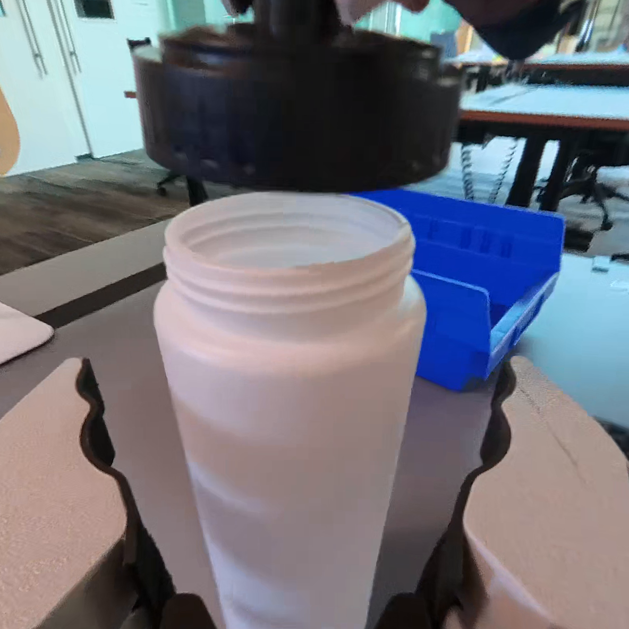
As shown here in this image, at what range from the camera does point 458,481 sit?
281 millimetres

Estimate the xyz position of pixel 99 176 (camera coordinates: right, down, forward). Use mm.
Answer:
(-2027, -1235, 4169)

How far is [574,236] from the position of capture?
8.886 ft

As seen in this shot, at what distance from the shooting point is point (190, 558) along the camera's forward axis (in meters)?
0.227

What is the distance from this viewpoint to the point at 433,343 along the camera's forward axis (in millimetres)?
356

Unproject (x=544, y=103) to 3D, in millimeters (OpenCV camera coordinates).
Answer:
(851, -758, 1769)

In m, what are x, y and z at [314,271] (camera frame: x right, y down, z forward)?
(0.000, -0.007, 0.086)

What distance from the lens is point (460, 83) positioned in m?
0.085

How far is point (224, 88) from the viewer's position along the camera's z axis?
0.227 ft

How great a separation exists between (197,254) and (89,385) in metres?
0.044

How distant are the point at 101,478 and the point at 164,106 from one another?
6.6 centimetres

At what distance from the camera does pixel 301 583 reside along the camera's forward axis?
0.129m

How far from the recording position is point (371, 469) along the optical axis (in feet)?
0.382

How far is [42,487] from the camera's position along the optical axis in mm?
72
